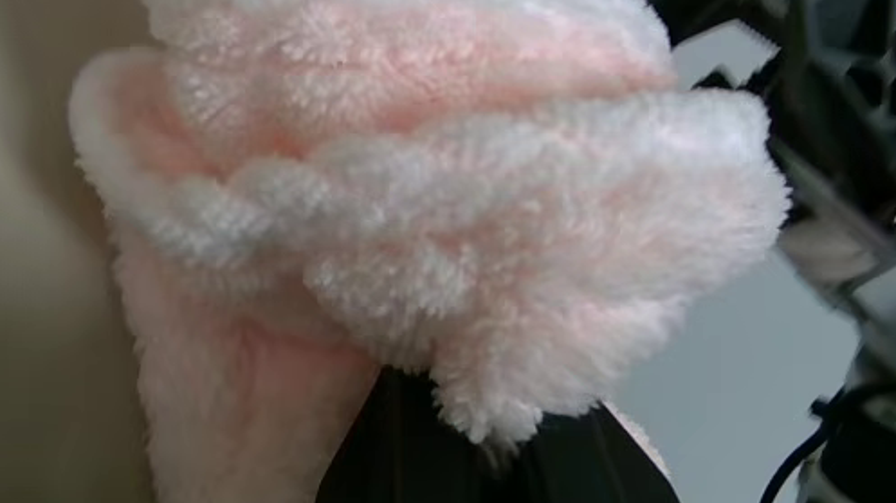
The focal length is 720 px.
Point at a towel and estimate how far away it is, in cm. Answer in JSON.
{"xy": [408, 143], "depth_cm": 6.4}
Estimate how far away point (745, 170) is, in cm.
6.7
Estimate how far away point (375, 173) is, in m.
0.063
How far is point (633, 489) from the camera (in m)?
0.064
